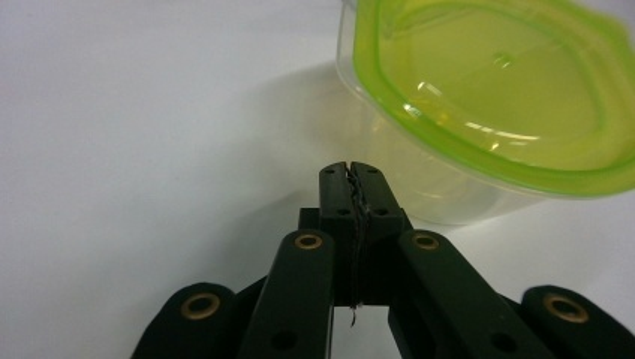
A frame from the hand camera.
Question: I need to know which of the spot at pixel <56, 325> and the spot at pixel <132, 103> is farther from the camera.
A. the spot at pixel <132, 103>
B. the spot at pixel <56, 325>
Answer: A.

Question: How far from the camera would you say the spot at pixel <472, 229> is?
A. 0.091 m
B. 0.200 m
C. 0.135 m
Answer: C.

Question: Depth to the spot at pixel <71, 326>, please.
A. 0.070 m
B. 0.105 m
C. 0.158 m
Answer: B.

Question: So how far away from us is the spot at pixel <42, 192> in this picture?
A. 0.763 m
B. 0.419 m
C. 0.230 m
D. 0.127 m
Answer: D.

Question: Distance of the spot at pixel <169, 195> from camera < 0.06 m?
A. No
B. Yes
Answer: A.

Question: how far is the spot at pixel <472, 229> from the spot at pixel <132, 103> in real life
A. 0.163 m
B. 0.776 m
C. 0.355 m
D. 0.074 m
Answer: A.

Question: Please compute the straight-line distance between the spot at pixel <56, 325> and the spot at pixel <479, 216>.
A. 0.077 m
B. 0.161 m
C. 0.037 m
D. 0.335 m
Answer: B.

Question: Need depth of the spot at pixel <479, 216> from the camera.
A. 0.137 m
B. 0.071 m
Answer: A.

